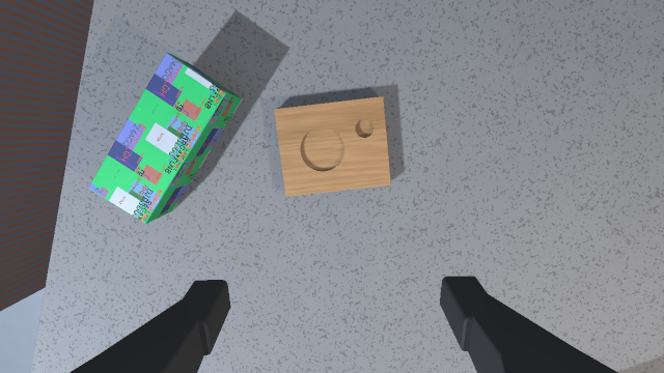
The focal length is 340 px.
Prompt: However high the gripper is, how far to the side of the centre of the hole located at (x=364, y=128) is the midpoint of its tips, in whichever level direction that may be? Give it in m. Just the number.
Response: 0.062

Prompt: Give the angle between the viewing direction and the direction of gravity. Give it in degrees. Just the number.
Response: 9

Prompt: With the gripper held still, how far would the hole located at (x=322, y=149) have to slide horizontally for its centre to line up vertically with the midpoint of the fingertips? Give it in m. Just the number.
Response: 0.033

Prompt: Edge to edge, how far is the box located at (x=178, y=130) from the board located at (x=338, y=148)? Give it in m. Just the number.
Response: 0.036

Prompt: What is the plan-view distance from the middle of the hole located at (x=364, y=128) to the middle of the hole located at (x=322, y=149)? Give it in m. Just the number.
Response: 0.047

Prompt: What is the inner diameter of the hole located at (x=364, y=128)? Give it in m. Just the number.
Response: 0.018

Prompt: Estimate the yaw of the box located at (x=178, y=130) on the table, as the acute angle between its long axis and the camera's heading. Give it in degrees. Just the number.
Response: 35

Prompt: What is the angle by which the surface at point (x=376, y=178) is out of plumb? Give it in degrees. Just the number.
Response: 90

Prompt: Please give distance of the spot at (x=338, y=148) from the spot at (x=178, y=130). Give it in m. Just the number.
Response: 0.149

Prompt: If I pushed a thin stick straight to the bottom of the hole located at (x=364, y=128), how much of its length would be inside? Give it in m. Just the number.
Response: 0.005

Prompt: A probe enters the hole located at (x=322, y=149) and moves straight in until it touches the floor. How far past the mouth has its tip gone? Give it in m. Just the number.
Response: 0.004

